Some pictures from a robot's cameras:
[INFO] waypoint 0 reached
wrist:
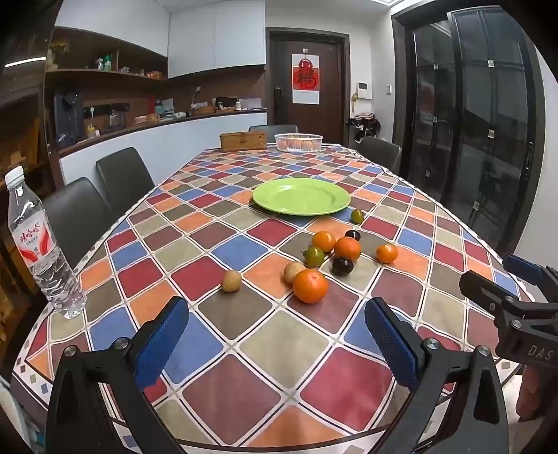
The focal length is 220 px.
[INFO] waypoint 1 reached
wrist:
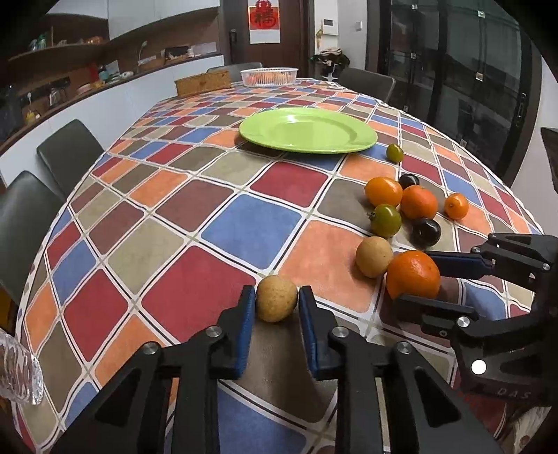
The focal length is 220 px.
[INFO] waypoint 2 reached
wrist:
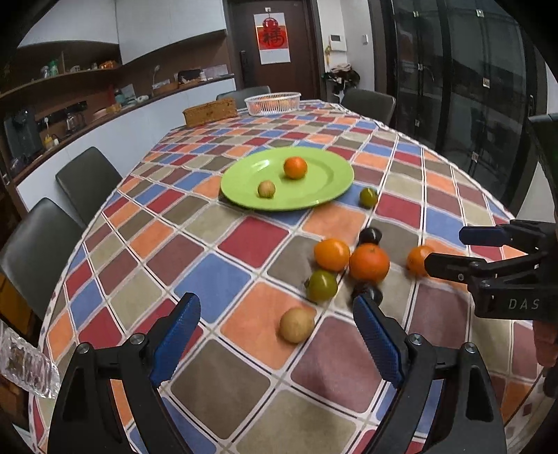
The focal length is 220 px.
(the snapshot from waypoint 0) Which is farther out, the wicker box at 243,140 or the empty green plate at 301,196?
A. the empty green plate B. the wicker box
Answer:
B
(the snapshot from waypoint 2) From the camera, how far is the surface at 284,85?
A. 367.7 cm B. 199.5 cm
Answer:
B
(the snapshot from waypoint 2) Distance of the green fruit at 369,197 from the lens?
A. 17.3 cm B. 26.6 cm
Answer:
B
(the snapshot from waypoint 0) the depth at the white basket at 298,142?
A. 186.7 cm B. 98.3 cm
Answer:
B
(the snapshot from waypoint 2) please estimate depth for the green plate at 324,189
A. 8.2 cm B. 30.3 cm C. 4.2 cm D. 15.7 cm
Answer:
B
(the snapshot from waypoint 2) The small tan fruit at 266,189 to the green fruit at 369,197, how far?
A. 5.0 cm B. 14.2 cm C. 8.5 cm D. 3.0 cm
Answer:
B
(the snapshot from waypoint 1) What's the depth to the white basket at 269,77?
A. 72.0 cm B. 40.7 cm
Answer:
A
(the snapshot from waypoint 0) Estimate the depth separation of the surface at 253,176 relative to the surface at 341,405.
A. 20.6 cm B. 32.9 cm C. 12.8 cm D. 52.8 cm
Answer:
D
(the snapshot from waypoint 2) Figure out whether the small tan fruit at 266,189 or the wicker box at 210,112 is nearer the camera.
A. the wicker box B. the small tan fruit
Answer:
B
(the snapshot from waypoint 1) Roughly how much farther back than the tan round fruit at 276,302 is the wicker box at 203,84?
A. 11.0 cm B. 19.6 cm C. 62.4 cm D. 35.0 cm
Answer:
C
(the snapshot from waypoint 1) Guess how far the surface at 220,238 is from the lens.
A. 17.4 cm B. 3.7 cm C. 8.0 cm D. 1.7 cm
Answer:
A
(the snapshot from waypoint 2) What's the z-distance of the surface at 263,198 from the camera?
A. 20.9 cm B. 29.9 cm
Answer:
B
